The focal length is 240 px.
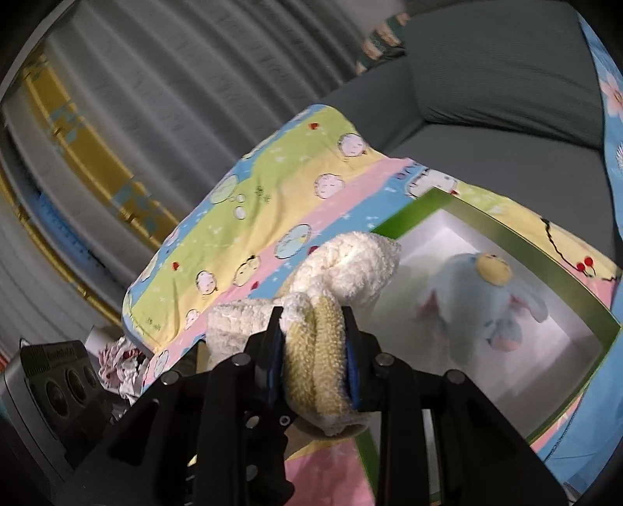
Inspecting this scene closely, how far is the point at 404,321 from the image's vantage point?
25.2cm

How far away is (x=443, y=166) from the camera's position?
0.419m

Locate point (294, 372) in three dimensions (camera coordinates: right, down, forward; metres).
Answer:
(-0.007, 0.046, 0.086)

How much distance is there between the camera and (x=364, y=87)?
0.596 metres

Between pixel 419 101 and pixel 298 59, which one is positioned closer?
pixel 419 101

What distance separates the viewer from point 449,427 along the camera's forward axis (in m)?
0.046

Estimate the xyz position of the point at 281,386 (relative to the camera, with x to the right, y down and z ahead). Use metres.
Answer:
(-0.013, 0.052, 0.085)

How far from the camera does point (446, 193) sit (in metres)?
0.248

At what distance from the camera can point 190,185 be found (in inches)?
37.07

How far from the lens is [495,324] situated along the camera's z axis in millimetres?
133

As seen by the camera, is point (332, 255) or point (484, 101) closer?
point (332, 255)

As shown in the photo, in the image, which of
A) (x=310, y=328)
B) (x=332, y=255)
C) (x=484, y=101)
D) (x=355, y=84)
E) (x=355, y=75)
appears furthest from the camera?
(x=355, y=75)

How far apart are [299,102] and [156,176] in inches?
29.18

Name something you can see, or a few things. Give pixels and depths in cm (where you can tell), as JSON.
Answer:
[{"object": "striped blanket", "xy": [249, 217], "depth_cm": 62.7}, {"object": "green box", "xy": [576, 288]}]

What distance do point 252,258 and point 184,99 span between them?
32.09 inches

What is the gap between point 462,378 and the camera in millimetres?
62

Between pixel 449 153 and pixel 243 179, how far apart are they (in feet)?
1.777

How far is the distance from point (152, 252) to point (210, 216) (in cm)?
66.7
